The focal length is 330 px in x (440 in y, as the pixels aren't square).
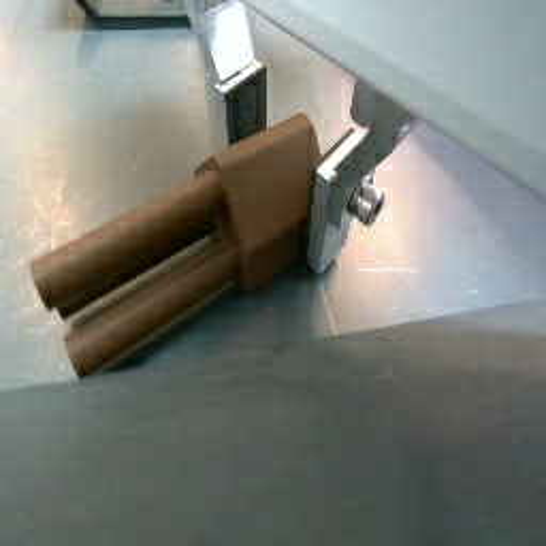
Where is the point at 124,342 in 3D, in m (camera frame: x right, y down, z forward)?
(-0.050, 0.018, 0.116)

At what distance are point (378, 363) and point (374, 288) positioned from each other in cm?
5.4

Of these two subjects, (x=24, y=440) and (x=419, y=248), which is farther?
(x=419, y=248)

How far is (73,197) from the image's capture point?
151 millimetres

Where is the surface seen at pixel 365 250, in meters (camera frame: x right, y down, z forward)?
(0.044, -0.007, 0.150)

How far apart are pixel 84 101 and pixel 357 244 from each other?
0.162 m

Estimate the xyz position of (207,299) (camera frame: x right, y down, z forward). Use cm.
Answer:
(-2.3, 0.8, 13.1)

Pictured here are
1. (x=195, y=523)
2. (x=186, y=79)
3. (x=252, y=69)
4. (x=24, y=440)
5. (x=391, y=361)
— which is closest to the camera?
(x=195, y=523)

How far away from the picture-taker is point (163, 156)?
169mm

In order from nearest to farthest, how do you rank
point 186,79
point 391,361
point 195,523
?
point 195,523, point 391,361, point 186,79

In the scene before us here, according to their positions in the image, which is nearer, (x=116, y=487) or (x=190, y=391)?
(x=116, y=487)

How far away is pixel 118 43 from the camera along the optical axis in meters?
0.221

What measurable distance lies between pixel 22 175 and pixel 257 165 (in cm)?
11.6

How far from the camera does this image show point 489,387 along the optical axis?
0.232 feet

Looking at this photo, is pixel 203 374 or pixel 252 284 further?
pixel 252 284

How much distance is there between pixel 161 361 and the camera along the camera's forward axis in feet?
0.383

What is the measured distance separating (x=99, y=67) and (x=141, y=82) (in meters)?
0.030

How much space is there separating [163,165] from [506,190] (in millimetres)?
182

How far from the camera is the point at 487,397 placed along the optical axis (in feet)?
0.219

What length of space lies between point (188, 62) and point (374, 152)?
0.516 feet

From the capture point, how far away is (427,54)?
64 mm

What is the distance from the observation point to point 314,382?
8.3 centimetres

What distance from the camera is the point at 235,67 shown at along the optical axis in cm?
13.7
